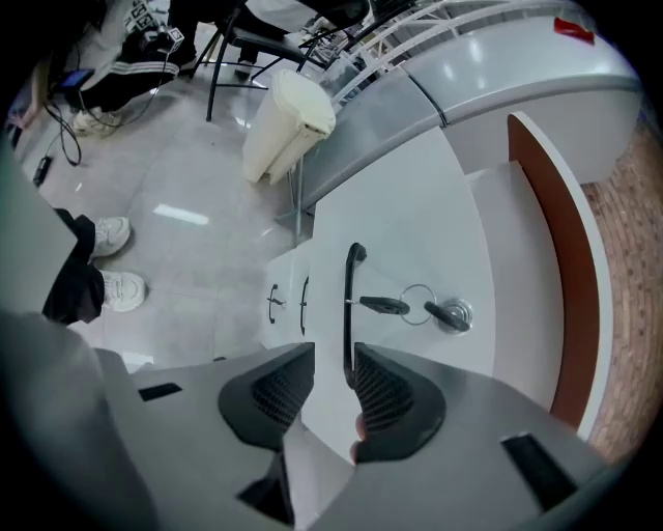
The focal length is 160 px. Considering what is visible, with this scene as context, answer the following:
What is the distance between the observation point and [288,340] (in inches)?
14.35

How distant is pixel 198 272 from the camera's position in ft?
1.51

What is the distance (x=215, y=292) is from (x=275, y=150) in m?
0.57

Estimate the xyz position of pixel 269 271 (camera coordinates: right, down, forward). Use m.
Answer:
(-0.229, 0.022, 0.562)

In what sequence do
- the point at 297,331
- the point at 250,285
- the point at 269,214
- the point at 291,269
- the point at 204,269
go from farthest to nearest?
1. the point at 269,214
2. the point at 250,285
3. the point at 204,269
4. the point at 291,269
5. the point at 297,331

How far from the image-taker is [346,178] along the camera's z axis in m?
0.53

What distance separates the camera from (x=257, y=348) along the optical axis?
53.8cm

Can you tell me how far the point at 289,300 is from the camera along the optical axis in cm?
39.0

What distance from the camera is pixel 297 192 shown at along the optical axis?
27.70 inches

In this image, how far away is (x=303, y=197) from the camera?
0.69 meters

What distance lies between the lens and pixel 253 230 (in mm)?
628

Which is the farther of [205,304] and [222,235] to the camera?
[222,235]

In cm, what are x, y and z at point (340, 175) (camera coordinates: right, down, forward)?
(3.2, -32.1, 51.7)

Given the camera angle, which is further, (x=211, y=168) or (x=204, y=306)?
(x=211, y=168)

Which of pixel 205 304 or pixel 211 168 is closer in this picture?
pixel 205 304

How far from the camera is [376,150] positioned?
394 millimetres

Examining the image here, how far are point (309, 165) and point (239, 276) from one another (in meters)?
0.61

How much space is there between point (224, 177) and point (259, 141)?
229 millimetres

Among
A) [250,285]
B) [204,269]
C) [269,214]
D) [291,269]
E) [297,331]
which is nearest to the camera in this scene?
[297,331]

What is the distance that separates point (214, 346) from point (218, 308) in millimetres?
140

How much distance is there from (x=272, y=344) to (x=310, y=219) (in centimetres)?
64.0

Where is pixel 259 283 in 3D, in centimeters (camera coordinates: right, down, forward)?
(-29.1, 7.4, 60.2)

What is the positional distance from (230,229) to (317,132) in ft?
1.58
